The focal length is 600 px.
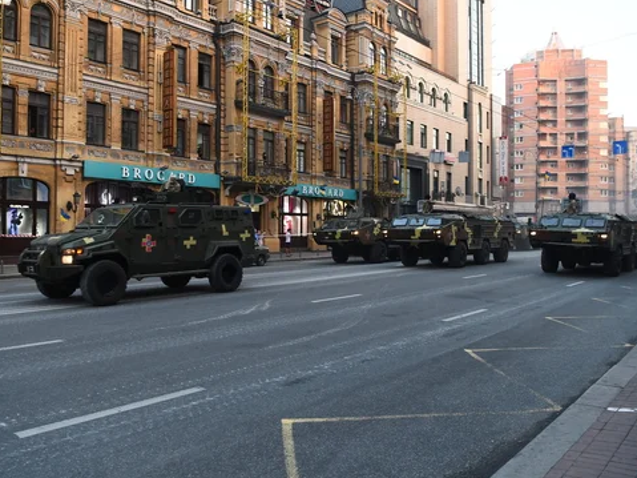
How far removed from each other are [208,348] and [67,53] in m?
22.3

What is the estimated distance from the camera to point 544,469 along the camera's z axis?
4013 mm

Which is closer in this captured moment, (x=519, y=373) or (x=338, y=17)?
(x=519, y=373)

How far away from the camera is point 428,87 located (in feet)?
172

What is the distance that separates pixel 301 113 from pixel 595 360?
33231mm

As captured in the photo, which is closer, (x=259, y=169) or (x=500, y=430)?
(x=500, y=430)

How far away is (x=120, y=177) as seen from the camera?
27356 mm

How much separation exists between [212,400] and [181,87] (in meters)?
27.7

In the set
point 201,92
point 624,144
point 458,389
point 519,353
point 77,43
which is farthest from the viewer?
point 624,144

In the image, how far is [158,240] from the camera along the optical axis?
13136 millimetres

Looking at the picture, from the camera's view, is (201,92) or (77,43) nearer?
(77,43)

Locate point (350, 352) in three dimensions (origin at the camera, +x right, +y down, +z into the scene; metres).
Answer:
(0.41, 1.46, 7.83)

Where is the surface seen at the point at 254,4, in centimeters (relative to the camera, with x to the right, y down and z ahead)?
(-371, -1361, 3475)

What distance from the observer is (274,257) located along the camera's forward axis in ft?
105

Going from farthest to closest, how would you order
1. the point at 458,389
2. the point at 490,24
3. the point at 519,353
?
1. the point at 490,24
2. the point at 519,353
3. the point at 458,389

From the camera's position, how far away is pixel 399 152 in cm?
4787

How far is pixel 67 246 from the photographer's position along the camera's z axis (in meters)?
11.4

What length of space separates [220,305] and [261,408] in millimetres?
6697

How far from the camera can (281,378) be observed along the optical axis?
6.40m

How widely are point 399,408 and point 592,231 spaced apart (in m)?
15.8

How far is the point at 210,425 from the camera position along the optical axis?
488 centimetres

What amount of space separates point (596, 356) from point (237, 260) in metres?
9.10

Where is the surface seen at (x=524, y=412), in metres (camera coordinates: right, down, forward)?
(1.87, 1.57, 5.55)
